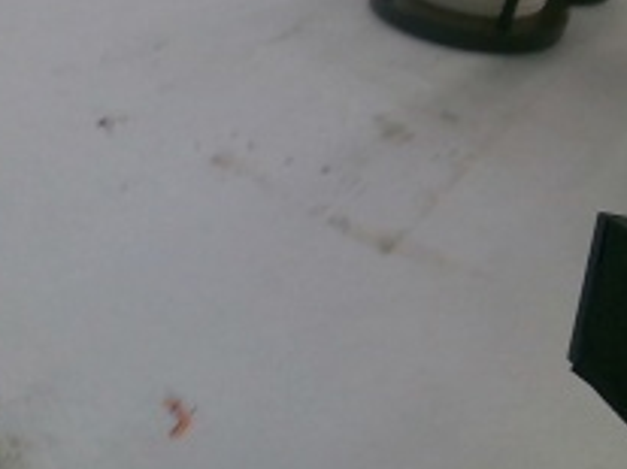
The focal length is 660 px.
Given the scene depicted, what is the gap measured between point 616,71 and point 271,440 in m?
0.289

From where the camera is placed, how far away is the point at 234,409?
161 millimetres

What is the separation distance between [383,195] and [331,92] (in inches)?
2.96

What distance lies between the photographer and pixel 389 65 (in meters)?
0.327

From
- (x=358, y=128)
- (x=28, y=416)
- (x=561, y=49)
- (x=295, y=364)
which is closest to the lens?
(x=28, y=416)

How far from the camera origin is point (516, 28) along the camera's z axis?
354 millimetres

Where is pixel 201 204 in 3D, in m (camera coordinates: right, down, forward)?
(-0.038, -0.010, 0.221)

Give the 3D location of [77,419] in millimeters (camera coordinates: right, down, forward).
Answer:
(-56, 44, 150)

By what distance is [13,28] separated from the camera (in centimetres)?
30.4

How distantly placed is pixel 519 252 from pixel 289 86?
12.6cm

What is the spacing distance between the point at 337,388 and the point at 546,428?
0.052 meters

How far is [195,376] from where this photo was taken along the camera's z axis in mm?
166

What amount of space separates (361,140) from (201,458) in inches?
6.10

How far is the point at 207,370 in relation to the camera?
0.553 ft

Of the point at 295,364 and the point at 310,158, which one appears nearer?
the point at 295,364

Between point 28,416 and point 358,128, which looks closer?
point 28,416

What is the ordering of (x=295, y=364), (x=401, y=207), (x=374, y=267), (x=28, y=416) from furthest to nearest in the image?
(x=401, y=207) → (x=374, y=267) → (x=295, y=364) → (x=28, y=416)

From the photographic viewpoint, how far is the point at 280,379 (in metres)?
0.171

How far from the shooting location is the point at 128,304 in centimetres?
18.1

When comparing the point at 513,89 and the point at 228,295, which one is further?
the point at 513,89

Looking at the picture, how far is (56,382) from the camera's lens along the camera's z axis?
0.157 metres

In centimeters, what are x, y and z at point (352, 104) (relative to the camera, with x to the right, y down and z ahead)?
(1.6, -5.6, 29.1)

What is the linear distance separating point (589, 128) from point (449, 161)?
0.256 feet
